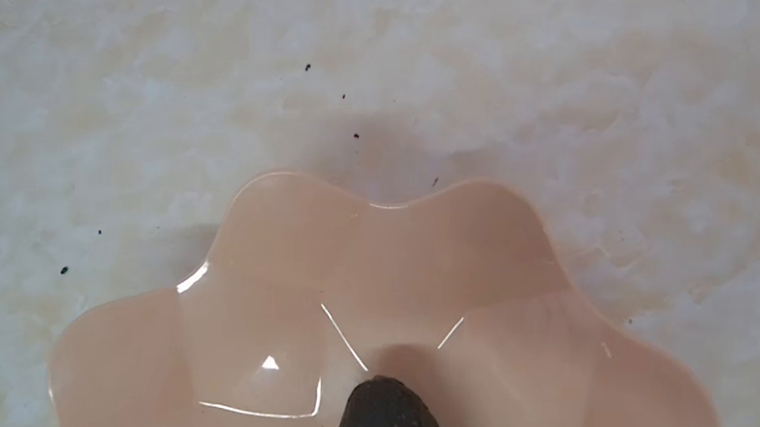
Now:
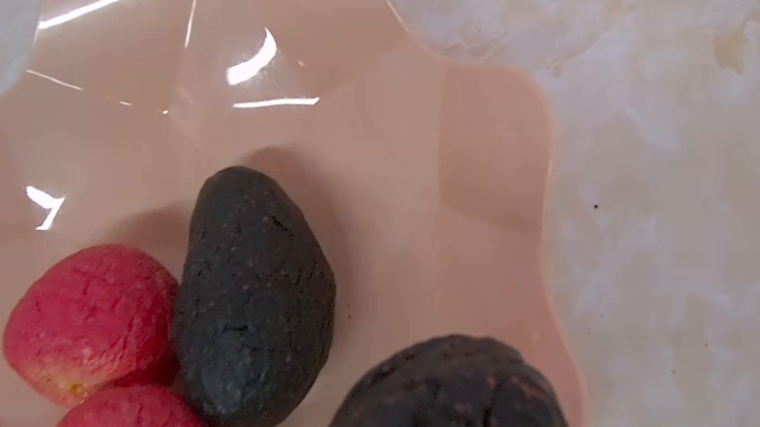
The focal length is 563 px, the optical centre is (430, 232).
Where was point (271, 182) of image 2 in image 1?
[416, 402]
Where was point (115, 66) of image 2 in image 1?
[283, 260]
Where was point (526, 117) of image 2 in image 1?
[690, 421]
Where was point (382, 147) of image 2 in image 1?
[524, 375]
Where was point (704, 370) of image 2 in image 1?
out of view
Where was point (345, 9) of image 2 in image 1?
[509, 250]
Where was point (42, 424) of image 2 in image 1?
out of view
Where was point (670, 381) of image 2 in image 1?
out of view
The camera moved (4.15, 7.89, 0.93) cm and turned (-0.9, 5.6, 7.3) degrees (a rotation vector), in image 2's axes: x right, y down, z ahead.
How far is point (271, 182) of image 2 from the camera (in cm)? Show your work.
Same point in image 1: (416, 402)
Lens distortion: small, but non-square pixels can throw off triangulation
Depth by eye: about 21.0 cm
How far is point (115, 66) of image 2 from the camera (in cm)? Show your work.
Same point in image 1: (283, 260)
Lens distortion: small, but non-square pixels can throw off triangulation
Depth by eye: about 22.4 cm
